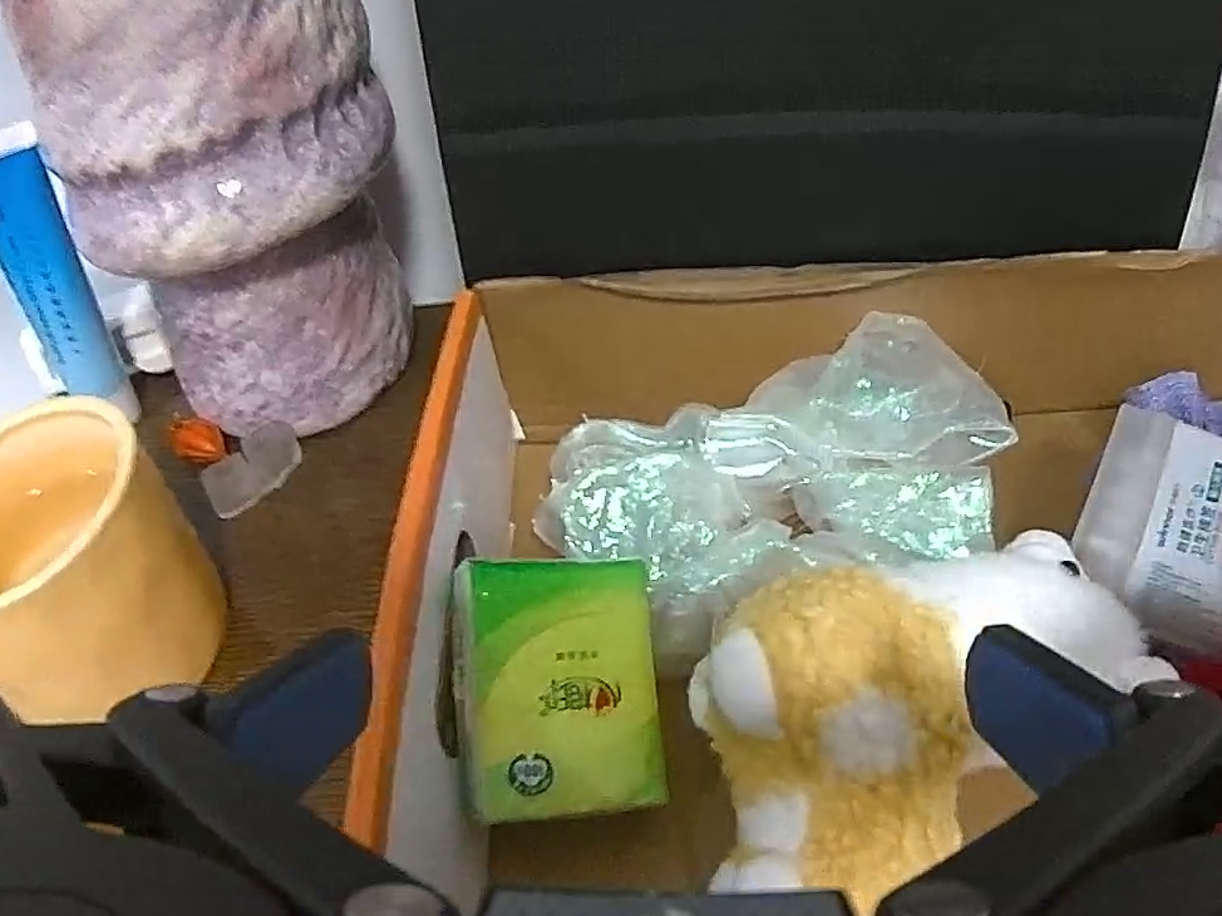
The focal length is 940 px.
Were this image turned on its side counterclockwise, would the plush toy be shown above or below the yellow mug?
above

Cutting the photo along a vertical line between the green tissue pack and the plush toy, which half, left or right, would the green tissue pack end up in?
left

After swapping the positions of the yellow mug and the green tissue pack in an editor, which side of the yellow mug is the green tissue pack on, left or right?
left

